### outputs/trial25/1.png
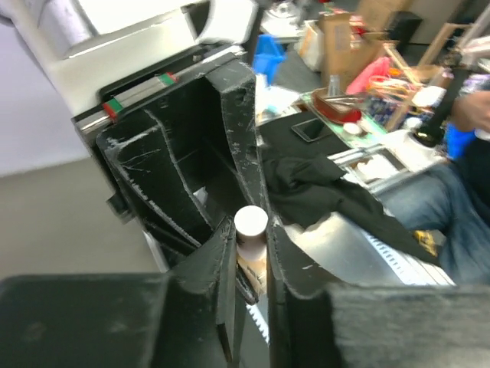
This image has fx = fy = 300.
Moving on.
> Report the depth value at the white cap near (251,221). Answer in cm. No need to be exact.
13 cm
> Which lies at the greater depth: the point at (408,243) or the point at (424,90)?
the point at (424,90)
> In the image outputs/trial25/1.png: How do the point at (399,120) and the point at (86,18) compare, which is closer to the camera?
the point at (86,18)
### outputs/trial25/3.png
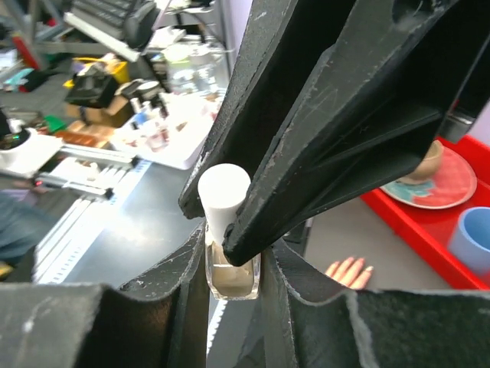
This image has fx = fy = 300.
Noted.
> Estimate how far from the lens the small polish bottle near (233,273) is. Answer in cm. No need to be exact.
11 cm
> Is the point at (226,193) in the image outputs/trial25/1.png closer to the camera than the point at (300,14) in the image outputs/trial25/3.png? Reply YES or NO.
NO
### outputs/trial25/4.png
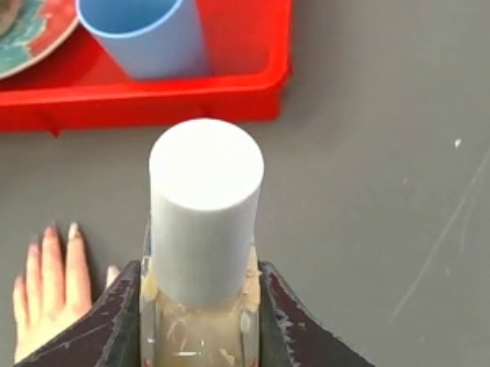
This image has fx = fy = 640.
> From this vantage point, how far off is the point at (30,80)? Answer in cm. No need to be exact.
62 cm
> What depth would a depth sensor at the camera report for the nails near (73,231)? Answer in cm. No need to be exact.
53 cm
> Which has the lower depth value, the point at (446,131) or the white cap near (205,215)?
the white cap near (205,215)
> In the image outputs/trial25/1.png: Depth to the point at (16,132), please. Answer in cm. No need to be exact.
59 cm
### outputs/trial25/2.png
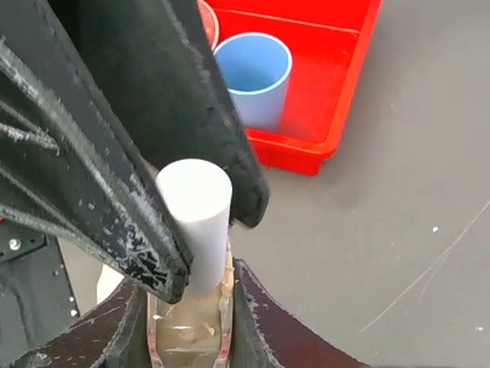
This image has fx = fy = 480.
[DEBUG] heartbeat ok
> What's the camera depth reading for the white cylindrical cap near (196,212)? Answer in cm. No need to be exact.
9 cm
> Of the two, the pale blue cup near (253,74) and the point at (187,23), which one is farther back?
the pale blue cup near (253,74)
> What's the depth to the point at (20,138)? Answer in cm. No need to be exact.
9 cm
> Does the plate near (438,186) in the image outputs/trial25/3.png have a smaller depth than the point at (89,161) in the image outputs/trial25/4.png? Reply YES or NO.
NO
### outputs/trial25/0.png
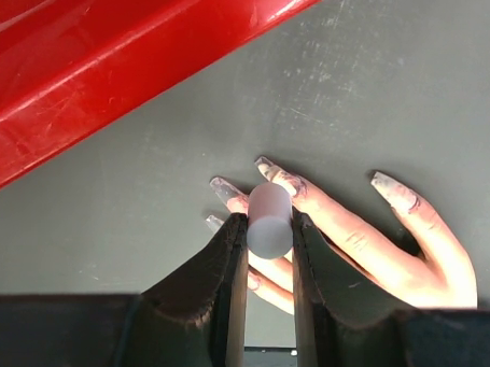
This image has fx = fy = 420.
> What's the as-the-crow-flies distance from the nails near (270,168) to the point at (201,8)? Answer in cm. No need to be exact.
12 cm
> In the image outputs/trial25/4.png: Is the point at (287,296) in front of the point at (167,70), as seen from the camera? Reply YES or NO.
YES
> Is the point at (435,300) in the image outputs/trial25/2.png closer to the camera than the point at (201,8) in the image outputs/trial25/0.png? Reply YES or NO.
NO
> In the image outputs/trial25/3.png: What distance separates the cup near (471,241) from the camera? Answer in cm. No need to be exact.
45 cm
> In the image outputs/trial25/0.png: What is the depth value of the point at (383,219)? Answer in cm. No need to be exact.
22 cm
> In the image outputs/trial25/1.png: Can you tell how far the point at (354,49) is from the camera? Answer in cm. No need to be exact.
262 cm
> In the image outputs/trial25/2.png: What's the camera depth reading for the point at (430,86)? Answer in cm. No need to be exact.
65 cm
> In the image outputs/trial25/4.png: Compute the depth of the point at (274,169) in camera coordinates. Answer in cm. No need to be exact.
53 cm
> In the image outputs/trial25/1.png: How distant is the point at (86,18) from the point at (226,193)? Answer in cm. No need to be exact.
10 cm
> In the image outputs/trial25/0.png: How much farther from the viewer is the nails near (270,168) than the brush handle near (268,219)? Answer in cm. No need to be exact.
5 cm
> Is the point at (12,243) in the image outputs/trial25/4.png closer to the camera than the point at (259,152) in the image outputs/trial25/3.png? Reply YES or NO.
NO
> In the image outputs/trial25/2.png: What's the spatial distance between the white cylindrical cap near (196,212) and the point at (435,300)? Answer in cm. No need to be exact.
48 cm
